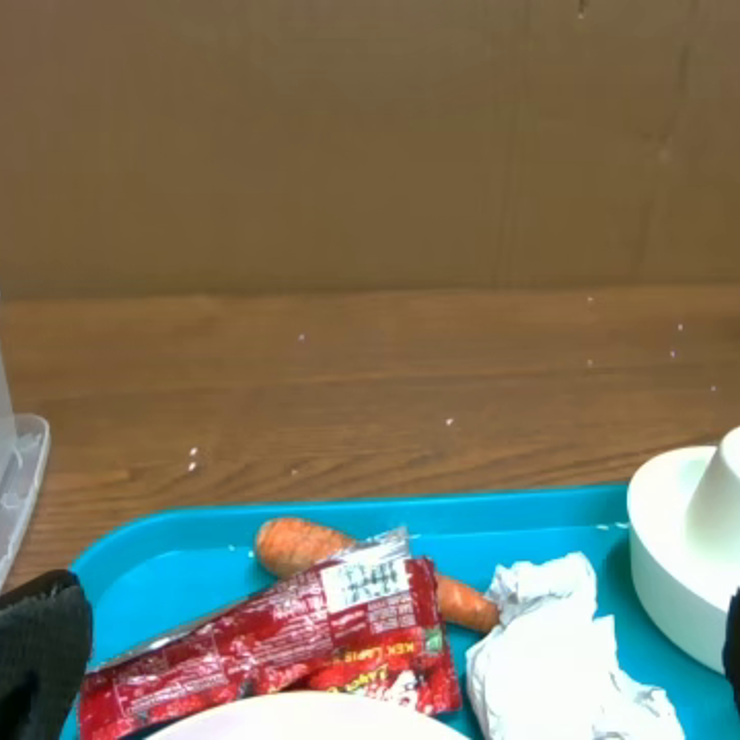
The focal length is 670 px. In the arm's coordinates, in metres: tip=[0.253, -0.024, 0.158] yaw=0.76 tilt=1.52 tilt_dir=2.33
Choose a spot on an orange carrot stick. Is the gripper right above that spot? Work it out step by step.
Orange carrot stick: pixel (297, 543)
Where the gripper would land: below the picture
Offset right in the picture ~ -0.046 m
Offset up in the picture ~ 0.159 m
Picture right, in the arm's axes = (cos(yaw), sin(yaw)) = (cos(0.76), sin(0.76)) = (0.725, 0.689)
Picture up, in the arm's axes = (-sin(yaw), cos(yaw)) = (-0.689, 0.725)
Move = offset right * picture right + offset up * picture up = -0.046 * (0.725, 0.689) + 0.159 * (-0.689, 0.725) = (-0.143, 0.084) m
Goal = tip + move = (0.253, -0.024) + (-0.143, 0.084) = (0.110, 0.060) m
Length of the move = sqrt((-0.143)**2 + 0.084**2) = 0.166 m
Lined up (within 0.02 m)? 0.166 >= 0.02, so no
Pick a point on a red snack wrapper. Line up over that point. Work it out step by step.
Red snack wrapper: pixel (342, 630)
Where the gripper would land: below the picture
Offset right in the picture ~ -0.020 m
Offset up in the picture ~ 0.114 m
Picture right, in the arm's axes = (cos(yaw), sin(yaw)) = (cos(0.76), sin(0.76)) = (0.725, 0.689)
Picture up, in the arm's axes = (-sin(yaw), cos(yaw)) = (-0.689, 0.725)
Move = offset right * picture right + offset up * picture up = -0.020 * (0.725, 0.689) + 0.114 * (-0.689, 0.725) = (-0.093, 0.069) m
Goal = tip + move = (0.253, -0.024) + (-0.093, 0.069) = (0.160, 0.045) m
Length of the move = sqrt((-0.093)**2 + 0.069**2) = 0.116 m
Lined up to begin with (within 0.02 m)? 0.116 >= 0.02, so no
